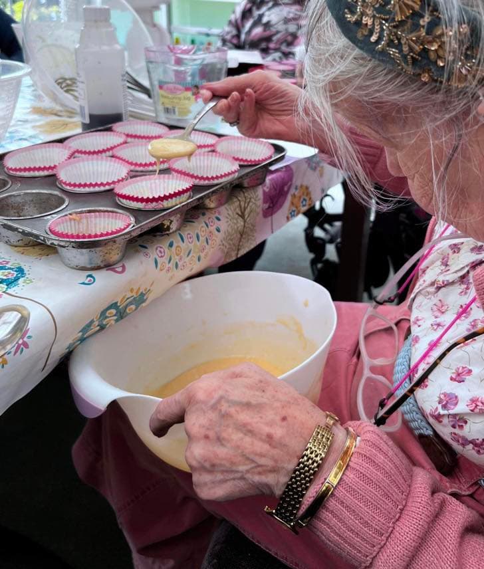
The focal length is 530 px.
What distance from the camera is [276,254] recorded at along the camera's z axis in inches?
99.2

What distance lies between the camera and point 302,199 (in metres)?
1.14

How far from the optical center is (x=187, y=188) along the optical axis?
2.55 feet

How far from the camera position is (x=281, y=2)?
220 centimetres

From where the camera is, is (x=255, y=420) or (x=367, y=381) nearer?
(x=255, y=420)

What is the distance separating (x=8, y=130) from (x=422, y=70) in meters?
0.98

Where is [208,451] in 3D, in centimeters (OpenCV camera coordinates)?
(-4, 18, 57)

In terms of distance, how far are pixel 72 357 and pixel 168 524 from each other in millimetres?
281

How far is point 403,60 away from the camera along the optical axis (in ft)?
1.38

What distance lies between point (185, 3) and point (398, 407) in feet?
14.6

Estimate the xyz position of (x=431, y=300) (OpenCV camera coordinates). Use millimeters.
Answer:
(276, 23, 775)

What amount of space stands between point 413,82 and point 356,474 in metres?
0.38

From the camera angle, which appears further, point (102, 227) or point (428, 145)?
point (102, 227)

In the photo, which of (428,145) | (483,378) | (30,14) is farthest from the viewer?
(30,14)

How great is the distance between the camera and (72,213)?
72 cm

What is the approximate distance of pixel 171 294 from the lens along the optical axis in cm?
82

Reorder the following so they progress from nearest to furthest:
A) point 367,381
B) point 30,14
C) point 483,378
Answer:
point 483,378
point 367,381
point 30,14

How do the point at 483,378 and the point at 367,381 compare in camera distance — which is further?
the point at 367,381

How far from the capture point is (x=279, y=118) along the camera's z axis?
1.07m

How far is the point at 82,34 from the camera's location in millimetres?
1015

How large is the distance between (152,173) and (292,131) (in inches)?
13.0

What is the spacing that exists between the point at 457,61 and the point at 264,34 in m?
2.11

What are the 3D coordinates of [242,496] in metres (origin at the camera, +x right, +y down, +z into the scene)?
(0.00, 0.24, 0.59)
